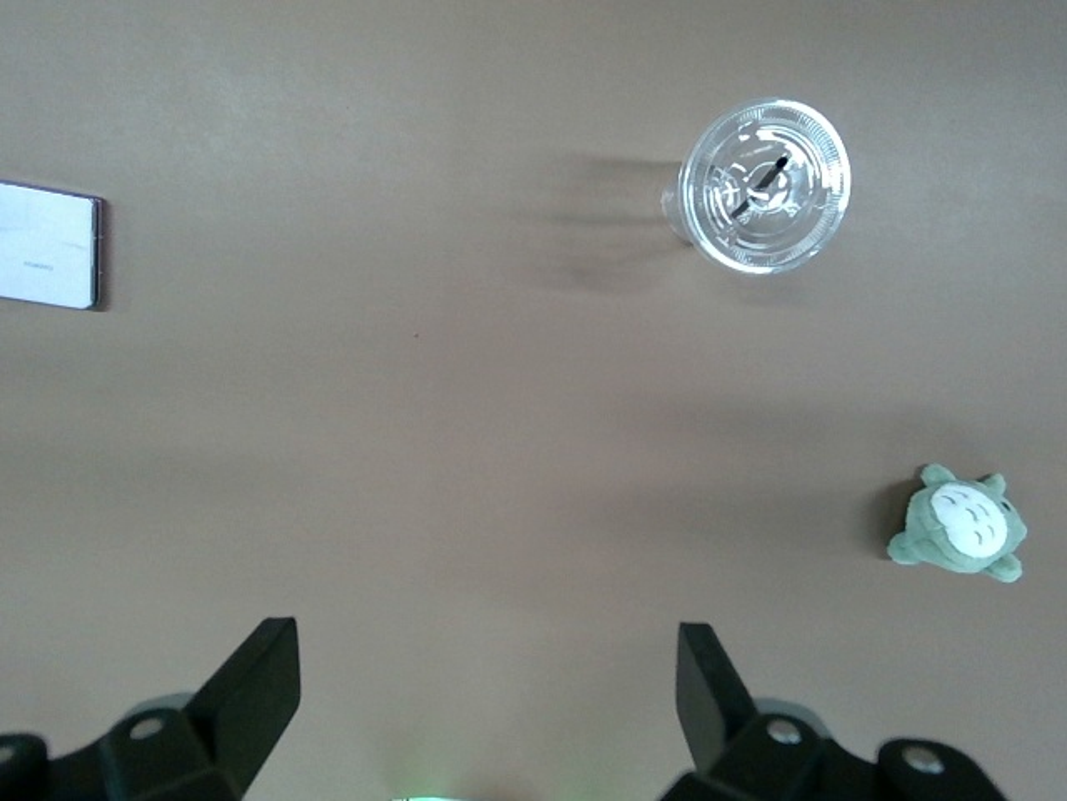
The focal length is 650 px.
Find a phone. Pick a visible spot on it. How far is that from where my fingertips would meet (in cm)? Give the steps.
Where the fingertips would meet: at (495, 638), depth ~ 16.4 cm
Phone: at (49, 246), depth ~ 48.2 cm
Forward = object depth - fingertip depth = 48.2 - 16.4 = 31.8 cm
Right of the fingertips ~ -35.8 cm
Down from the fingertips ~ -17.8 cm
Distance = sqrt(forward**2 + right**2 + down**2) = sqrt(31.8**2 + (-35.8)**2 + (-17.8)**2) = 51.1 cm
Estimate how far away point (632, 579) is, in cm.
59.0
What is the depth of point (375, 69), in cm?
47.8
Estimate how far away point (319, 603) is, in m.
0.583
